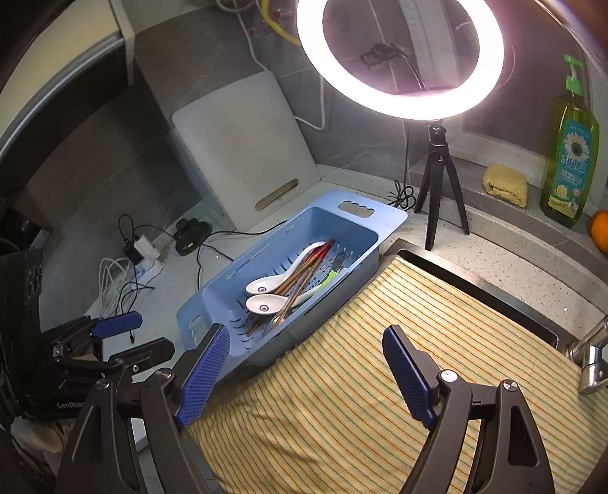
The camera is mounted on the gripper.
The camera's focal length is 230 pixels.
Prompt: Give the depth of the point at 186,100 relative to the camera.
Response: 38.3 cm

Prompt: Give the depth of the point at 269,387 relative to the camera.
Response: 27.0 cm

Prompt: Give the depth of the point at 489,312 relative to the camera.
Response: 23.2 cm

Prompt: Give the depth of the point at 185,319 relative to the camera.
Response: 34.1 cm

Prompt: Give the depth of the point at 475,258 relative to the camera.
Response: 33.1 cm

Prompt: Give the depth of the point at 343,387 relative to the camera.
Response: 24.6 cm

